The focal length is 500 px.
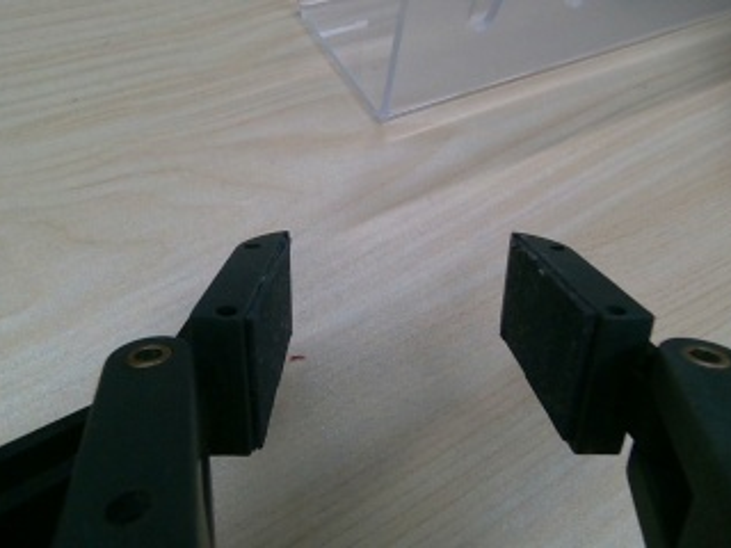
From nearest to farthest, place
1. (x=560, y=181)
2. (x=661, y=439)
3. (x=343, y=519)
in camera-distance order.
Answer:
(x=661, y=439) < (x=343, y=519) < (x=560, y=181)

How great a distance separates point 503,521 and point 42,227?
13.3 centimetres

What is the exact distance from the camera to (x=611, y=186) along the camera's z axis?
0.161 m

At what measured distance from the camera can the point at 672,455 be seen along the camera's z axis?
65mm

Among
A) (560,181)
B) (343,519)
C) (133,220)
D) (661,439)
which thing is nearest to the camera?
(661,439)

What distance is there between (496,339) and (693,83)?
149 mm

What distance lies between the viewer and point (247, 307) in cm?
7.3

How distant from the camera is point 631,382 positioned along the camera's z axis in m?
0.075

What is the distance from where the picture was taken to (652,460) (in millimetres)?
69

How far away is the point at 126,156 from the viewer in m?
0.144

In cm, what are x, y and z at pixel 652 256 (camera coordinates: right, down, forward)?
(8.6, -0.5, 14.8)

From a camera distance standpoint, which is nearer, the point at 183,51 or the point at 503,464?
the point at 503,464

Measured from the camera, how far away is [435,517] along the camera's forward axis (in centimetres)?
10.6

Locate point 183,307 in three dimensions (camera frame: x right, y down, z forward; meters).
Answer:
(-0.045, 0.008, 0.122)

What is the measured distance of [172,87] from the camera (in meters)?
0.160

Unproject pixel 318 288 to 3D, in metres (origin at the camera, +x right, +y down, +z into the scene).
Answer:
(-0.012, 0.004, 0.129)

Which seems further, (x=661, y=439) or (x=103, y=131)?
(x=103, y=131)

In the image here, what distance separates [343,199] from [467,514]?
88mm

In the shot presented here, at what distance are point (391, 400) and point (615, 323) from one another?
0.059 metres

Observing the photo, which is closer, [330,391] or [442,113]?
[330,391]

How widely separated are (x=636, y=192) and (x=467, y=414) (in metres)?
0.098

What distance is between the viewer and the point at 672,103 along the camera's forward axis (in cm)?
18.7

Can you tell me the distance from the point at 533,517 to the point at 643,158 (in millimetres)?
127
